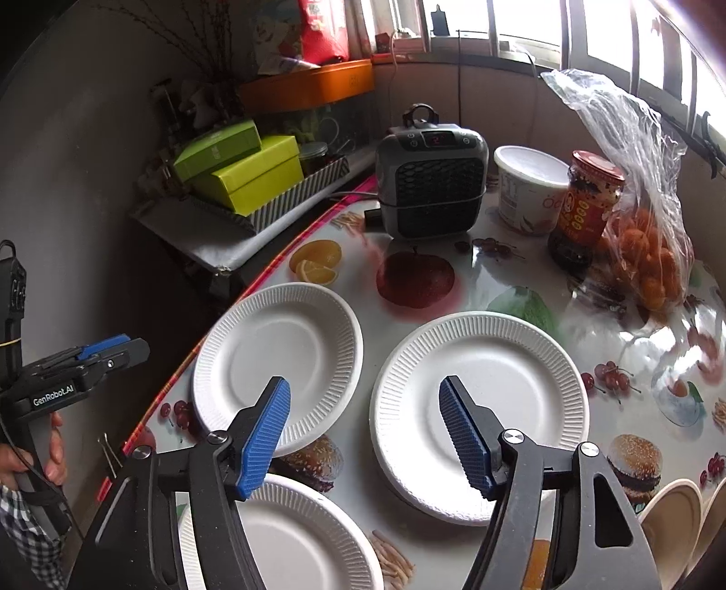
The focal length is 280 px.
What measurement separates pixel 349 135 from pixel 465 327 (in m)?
0.500

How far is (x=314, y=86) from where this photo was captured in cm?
37.9

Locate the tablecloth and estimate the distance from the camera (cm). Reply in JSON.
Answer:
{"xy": [498, 282], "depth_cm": 27.2}

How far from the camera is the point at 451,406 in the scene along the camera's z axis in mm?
97

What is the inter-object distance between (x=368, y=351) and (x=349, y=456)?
9.4 cm

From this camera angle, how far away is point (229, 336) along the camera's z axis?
271 mm

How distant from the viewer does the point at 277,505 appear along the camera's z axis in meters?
0.167

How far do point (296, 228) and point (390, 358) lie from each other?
0.332 meters

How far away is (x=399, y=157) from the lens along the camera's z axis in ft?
0.752

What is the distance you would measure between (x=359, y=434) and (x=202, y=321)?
1.119 m

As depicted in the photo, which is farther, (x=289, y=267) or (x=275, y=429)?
(x=289, y=267)

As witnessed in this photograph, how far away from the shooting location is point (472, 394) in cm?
20.3

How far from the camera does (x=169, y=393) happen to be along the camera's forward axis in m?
0.246

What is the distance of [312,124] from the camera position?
0.454 m

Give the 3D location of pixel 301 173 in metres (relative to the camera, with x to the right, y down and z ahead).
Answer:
(-0.109, -0.244, 0.455)

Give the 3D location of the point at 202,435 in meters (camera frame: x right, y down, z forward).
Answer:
(-0.151, 0.119, 0.213)

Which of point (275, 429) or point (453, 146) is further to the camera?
point (453, 146)

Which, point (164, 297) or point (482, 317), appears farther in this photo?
point (164, 297)
